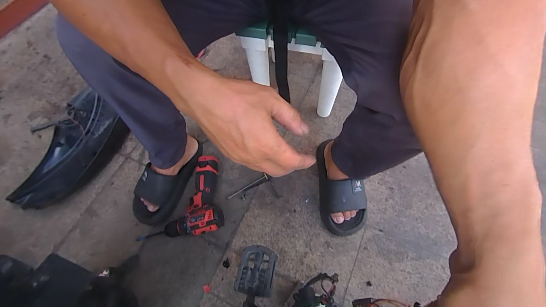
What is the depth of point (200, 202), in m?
0.610
